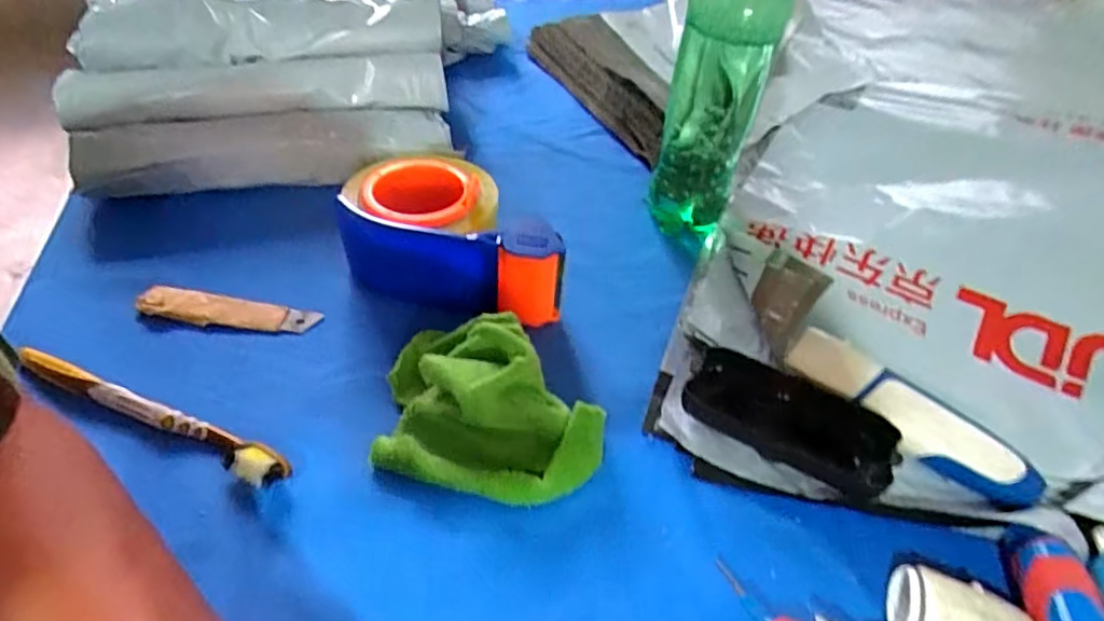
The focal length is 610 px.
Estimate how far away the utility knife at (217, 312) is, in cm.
38.6
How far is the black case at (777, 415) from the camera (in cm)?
34.1
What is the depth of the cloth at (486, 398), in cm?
32.5
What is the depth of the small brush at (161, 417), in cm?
32.4
